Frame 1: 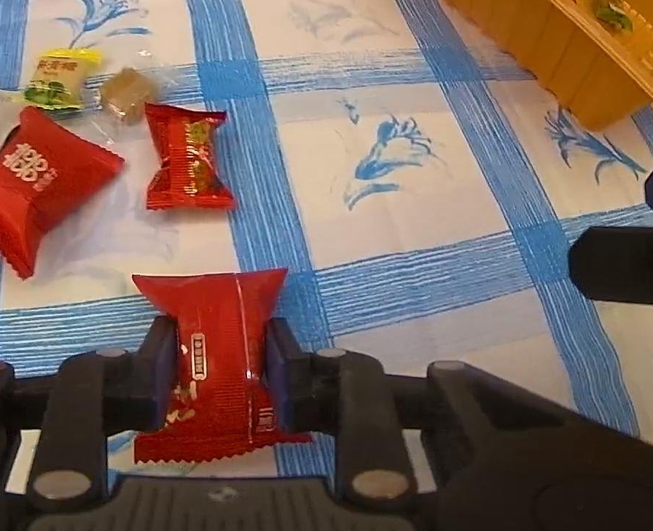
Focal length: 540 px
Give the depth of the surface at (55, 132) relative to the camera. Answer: 18.8 centimeters
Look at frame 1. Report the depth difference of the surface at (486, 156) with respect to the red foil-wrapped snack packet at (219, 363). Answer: 10.2 centimeters
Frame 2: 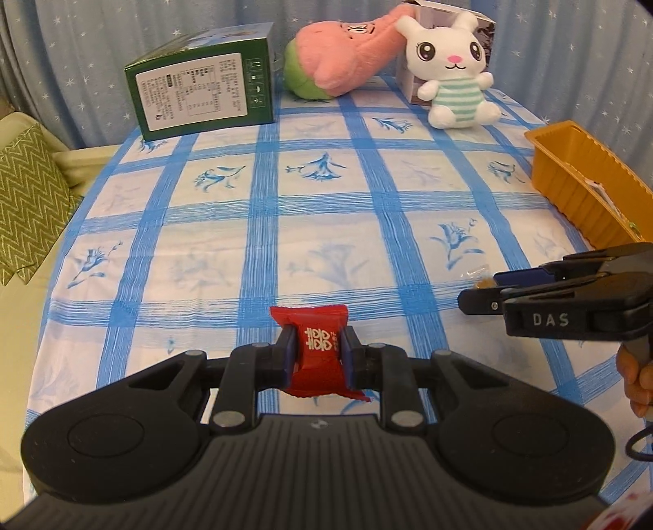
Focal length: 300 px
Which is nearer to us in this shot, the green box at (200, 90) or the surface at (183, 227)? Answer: The surface at (183, 227)
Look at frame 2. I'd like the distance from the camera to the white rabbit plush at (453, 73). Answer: 33.7 centimeters
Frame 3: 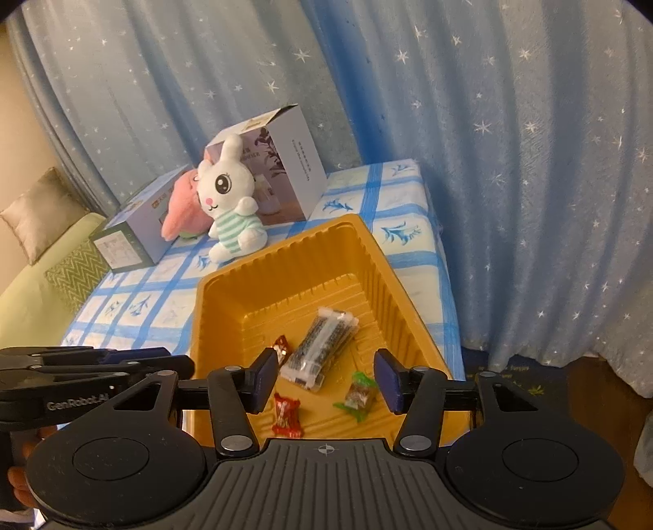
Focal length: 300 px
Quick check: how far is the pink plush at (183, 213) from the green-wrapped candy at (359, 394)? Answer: 49.8 centimeters
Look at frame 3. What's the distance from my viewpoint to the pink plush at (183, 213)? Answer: 55.8 centimeters
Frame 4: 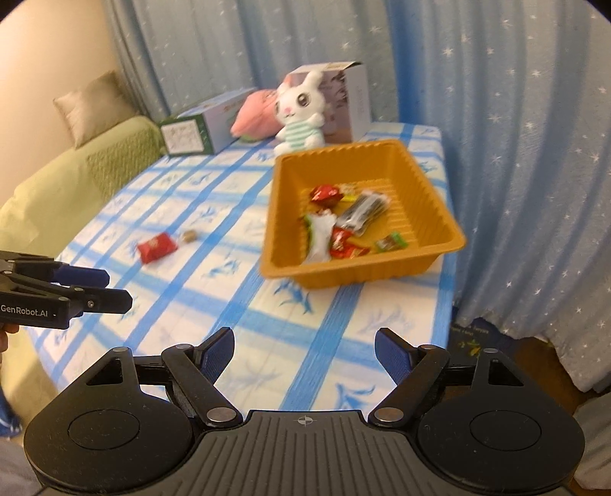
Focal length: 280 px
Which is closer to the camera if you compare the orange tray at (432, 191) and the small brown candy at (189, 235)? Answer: The orange tray
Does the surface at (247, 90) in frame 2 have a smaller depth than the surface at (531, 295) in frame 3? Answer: Yes
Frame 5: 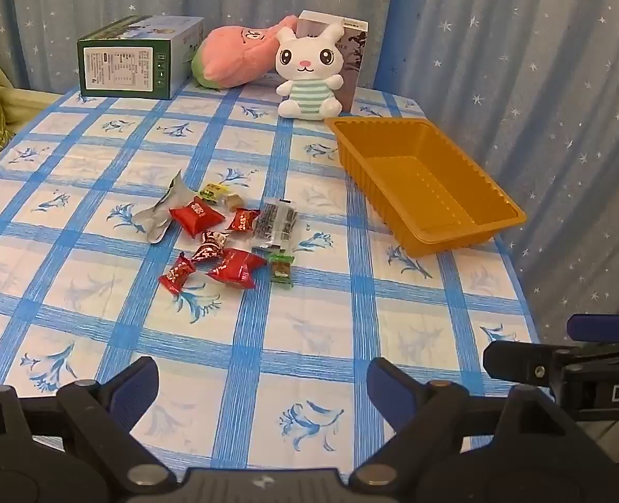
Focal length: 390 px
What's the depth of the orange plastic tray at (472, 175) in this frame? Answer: 57.4 centimeters
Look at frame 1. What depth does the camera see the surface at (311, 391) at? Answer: 10.2 centimeters
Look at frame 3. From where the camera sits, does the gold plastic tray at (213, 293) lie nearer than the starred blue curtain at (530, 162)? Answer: Yes
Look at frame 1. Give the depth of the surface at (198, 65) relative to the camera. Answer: 23.6 centimeters
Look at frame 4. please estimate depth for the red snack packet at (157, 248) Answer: 42.9 centimeters
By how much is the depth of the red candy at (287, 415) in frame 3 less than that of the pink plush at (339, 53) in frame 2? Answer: 11.7 centimeters
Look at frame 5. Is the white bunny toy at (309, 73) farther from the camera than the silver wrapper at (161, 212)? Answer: Yes
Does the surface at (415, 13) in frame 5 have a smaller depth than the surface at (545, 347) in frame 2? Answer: No
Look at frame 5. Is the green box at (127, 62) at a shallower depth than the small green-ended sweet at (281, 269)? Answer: No
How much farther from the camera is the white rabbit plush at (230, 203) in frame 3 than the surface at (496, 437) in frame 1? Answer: 36.3 centimeters
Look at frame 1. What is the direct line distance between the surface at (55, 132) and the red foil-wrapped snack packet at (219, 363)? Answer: 12.0 centimeters
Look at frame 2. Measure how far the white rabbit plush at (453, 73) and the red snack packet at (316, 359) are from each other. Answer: 40.9 centimeters
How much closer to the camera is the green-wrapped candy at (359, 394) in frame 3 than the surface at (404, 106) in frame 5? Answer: 62.7 centimeters
